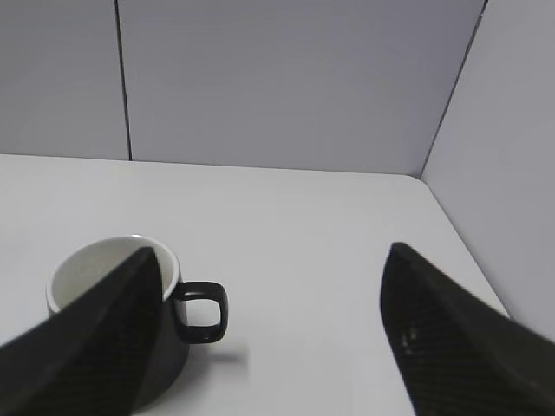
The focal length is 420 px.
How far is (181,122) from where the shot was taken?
0.519 m

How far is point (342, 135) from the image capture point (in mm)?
542

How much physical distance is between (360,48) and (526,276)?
0.287m

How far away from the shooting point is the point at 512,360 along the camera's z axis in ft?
0.225

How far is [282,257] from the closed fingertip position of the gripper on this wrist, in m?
0.304

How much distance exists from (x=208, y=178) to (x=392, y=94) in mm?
246

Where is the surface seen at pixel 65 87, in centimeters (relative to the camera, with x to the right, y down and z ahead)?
(-24.2, -11.8, 48.6)

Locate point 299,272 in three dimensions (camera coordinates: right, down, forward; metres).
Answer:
(0.019, 0.077, 0.408)

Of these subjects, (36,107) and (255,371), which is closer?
(255,371)

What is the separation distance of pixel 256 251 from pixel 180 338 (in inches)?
5.66

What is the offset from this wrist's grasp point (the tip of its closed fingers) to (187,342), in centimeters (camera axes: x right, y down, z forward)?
(-6.4, 8.2, 18.3)

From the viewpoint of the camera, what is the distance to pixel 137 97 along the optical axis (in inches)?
19.60

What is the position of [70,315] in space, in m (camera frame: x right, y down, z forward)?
(-0.041, 0.024, 0.083)

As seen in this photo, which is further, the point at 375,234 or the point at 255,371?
the point at 375,234

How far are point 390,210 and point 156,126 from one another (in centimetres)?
30.1

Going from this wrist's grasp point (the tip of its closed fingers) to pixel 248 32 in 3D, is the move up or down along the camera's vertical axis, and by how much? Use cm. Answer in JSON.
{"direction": "up", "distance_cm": 19.9}

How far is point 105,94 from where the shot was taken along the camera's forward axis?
1.618ft

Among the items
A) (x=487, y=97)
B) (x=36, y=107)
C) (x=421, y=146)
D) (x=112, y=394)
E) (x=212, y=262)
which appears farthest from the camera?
(x=421, y=146)

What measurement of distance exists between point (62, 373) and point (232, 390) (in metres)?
0.265

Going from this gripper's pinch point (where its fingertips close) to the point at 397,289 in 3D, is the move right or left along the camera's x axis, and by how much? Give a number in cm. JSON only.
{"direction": "right", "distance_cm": 3.1}

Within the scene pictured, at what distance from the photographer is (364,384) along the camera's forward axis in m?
0.320

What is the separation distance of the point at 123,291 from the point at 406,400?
0.286m

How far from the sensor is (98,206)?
1.501 ft

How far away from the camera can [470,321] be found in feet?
0.266

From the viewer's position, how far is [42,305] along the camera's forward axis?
1.137 ft

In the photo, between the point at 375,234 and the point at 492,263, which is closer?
the point at 492,263

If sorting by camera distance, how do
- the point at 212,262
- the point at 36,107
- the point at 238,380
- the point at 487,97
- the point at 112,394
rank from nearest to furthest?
the point at 112,394, the point at 238,380, the point at 212,262, the point at 487,97, the point at 36,107
